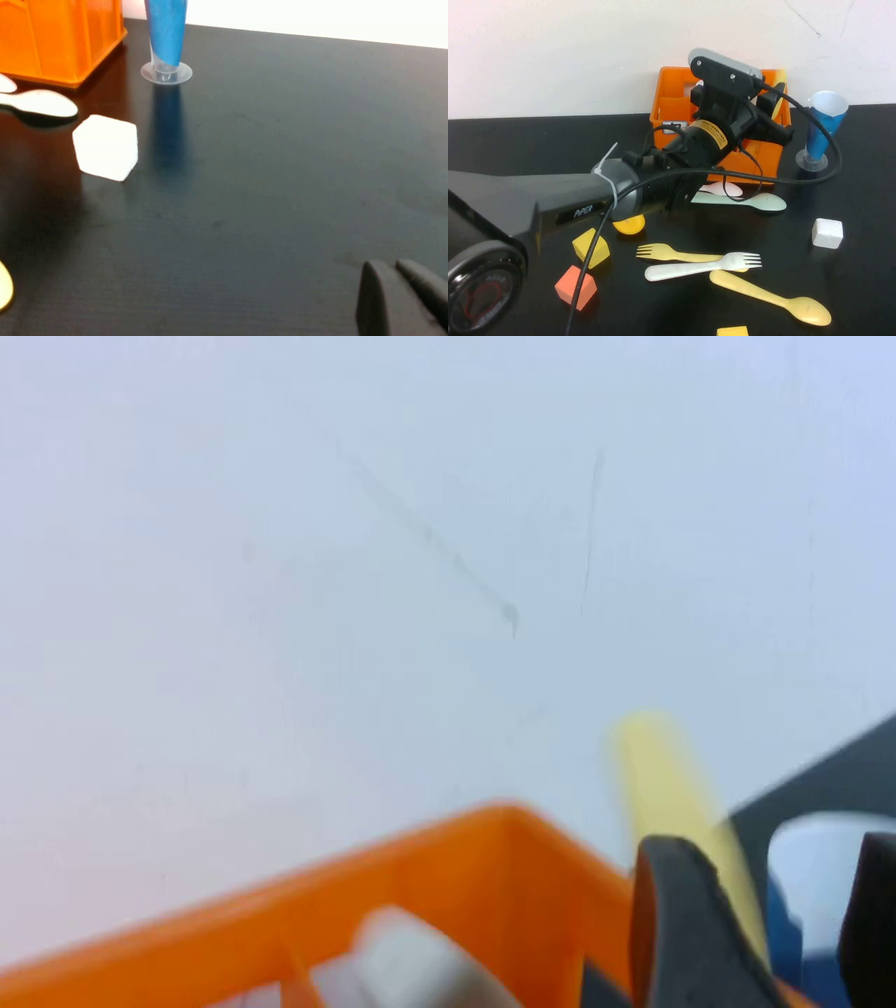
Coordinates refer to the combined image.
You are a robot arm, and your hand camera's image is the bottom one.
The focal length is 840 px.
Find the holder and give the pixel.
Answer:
(462, 875)

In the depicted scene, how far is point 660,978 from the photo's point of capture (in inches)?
2.98

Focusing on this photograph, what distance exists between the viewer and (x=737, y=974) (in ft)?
0.249

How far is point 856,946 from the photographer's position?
0.112 meters

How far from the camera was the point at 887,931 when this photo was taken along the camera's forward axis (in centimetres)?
10.3

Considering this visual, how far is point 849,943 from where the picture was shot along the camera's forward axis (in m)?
0.115

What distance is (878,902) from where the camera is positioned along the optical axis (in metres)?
0.106
